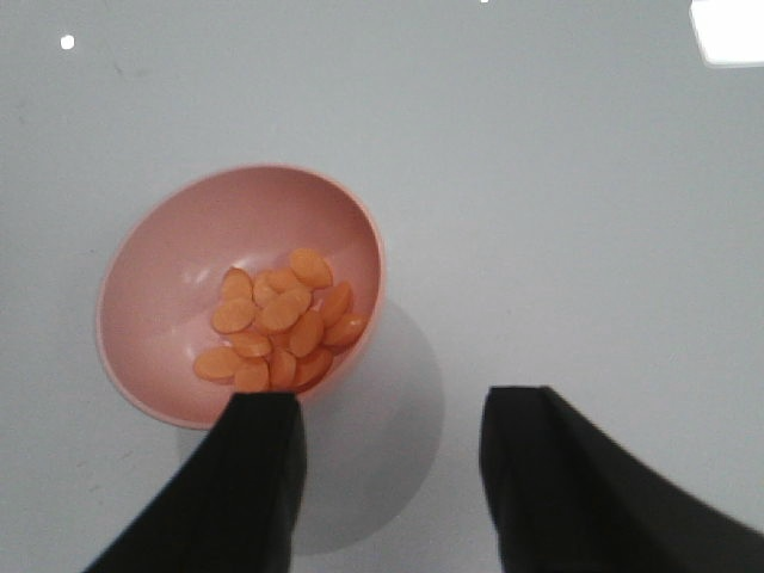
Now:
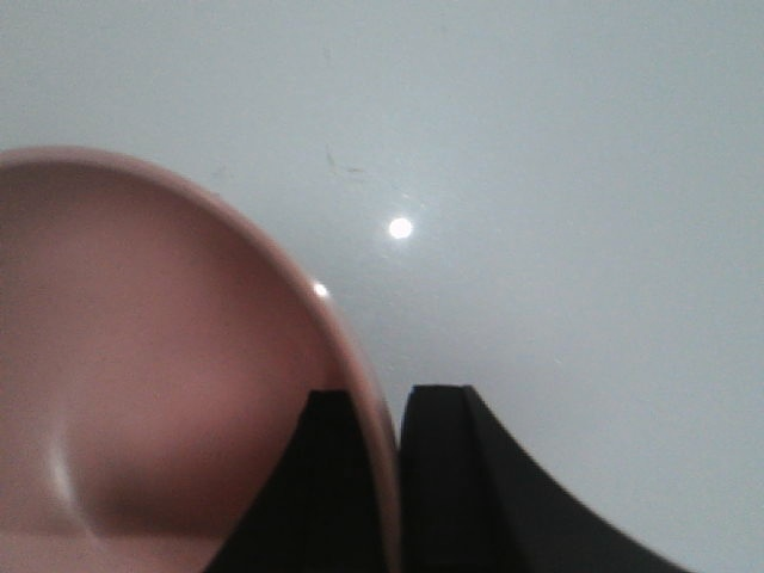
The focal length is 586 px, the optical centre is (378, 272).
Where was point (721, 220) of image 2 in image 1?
[435, 31]
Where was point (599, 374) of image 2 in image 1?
[359, 156]
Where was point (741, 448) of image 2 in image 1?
[470, 172]
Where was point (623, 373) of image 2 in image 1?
[377, 150]
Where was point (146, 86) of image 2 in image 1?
out of view
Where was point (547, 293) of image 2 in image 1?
[311, 115]
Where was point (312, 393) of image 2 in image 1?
on the gripper
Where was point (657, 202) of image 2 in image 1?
[386, 32]
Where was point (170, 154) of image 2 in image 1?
out of view
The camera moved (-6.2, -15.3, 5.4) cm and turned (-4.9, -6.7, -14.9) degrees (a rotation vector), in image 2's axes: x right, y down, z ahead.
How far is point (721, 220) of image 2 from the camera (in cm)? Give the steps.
Match in image 1: (435, 31)
Lens distortion: small
Without the rotation = (435, 31) rotated by (4.9, 6.7, 14.9) degrees = (580, -3)
Parallax in y = -3 - 220 = -223 px
Pixels from centre = -3 - 272 = -275 px
Depth = (focal length × move down - pixels from centre × move ahead) / parallax = (586 × (-15.3) - (-275) × 5.4) / (-223) = (-8965.8 - (-1485)) / (-223) = -7480.8 / (-223) = 33.5 cm
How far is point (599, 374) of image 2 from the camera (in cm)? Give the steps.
Match in image 1: (359, 156)
Lens distortion: small
Without the rotation = (359, 156) rotated by (4.9, 6.7, 14.9) degrees = (465, 111)
Parallax in y = 111 - 374 = -263 px
Pixels from centre = 111 - 272 = -161 px
Depth = (focal length × move down - pixels from centre × move ahead) / parallax = (586 × (-15.3) - (-161) × 5.4) / (-263) = (-8965.8 - (-869.4)) / (-263) = -8096.4 / (-263) = 30.8 cm
